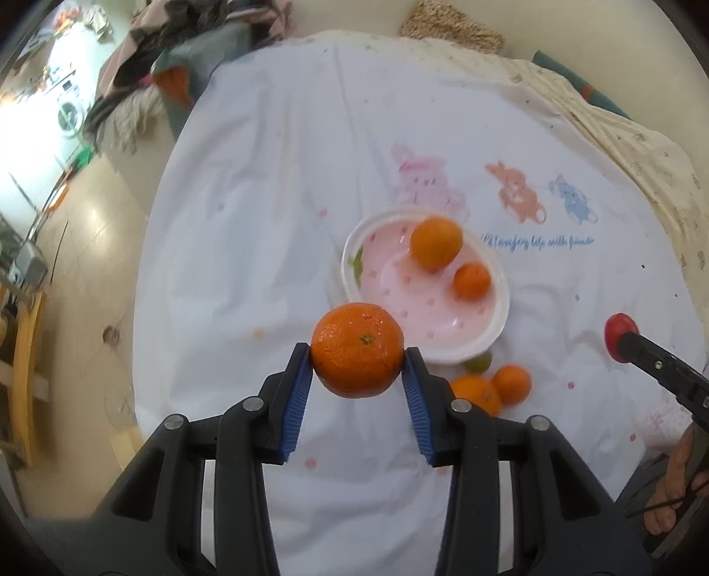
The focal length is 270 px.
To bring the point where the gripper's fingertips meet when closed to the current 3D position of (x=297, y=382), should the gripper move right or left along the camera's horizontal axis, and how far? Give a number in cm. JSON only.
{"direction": "left", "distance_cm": 2.1}

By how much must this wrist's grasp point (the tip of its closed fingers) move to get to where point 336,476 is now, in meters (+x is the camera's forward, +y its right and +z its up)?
(0.059, -0.016, -0.129)

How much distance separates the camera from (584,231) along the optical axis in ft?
1.201

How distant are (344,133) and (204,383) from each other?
402 mm

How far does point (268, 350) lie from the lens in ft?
0.755

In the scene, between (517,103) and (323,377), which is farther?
(517,103)

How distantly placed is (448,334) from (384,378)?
0.629 ft

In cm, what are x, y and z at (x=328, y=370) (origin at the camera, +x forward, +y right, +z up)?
(10.5, -1.1, -3.5)

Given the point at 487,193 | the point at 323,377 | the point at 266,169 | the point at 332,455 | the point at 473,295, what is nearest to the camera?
the point at 323,377

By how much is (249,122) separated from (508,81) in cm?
95.2

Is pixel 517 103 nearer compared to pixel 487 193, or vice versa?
pixel 487 193

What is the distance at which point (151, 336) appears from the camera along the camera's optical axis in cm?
22.9

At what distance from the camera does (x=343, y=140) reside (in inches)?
15.28

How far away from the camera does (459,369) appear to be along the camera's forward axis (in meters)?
0.260

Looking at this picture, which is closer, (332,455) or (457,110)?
(332,455)

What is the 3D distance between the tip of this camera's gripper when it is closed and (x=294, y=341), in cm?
12.3

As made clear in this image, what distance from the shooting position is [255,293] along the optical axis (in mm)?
253

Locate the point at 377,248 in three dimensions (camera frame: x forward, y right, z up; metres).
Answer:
(0.315, 0.025, 0.041)

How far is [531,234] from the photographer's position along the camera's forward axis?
1.157ft

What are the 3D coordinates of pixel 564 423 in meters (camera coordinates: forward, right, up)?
(0.221, 0.246, -0.165)

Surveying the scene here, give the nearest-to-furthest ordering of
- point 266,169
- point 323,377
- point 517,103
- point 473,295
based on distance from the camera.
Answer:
point 323,377 → point 473,295 → point 266,169 → point 517,103

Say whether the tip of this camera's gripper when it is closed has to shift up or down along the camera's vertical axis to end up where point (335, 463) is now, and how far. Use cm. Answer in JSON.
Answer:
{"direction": "down", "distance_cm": 11.7}

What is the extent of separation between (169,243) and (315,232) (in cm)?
18.1

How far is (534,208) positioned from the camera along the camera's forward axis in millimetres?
379

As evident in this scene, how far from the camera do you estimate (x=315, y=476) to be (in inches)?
7.32

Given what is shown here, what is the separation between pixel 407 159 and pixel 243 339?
352mm

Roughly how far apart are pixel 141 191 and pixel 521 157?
3.313 ft
